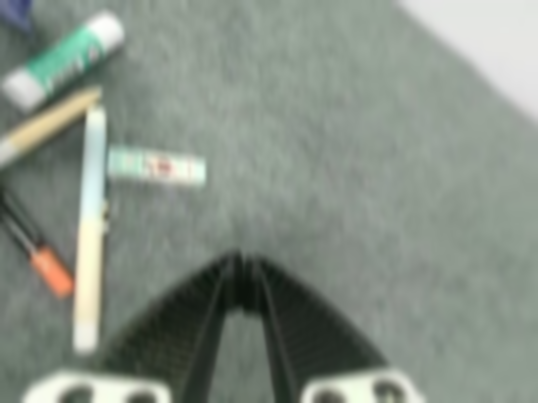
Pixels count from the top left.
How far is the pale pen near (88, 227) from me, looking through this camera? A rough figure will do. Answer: 21 cm
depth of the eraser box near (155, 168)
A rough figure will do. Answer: 23 cm
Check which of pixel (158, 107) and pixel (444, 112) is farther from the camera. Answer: pixel (444, 112)
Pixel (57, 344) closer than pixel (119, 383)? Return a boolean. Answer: false
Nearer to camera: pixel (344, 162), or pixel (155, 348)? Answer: pixel (155, 348)
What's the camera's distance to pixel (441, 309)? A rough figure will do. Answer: 33 cm
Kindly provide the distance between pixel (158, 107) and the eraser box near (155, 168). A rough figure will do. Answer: 5 cm
